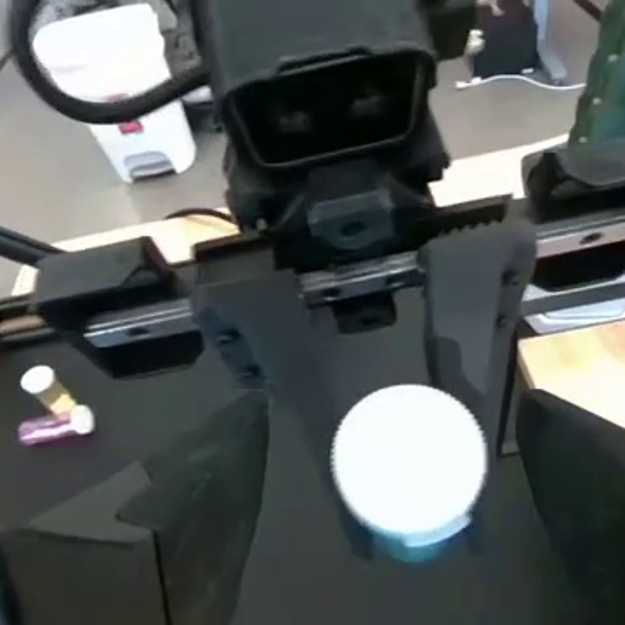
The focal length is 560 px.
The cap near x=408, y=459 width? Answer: 0.029 m
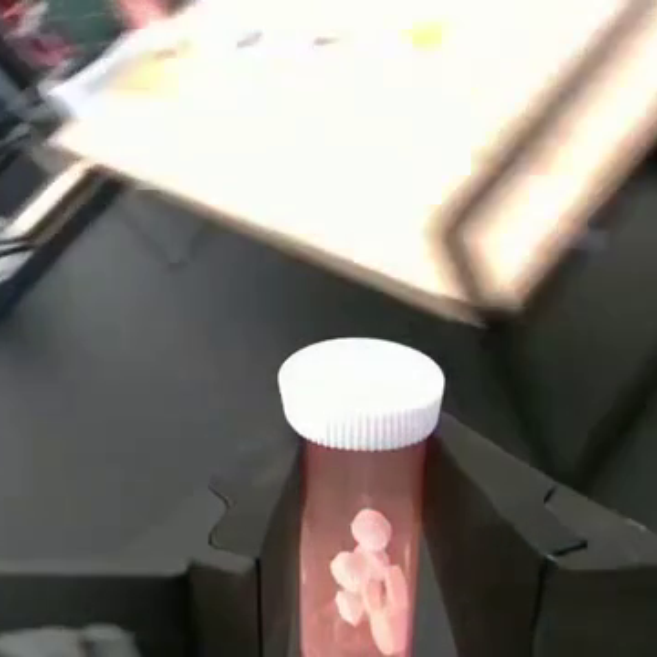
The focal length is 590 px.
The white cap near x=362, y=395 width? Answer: 0.026 m
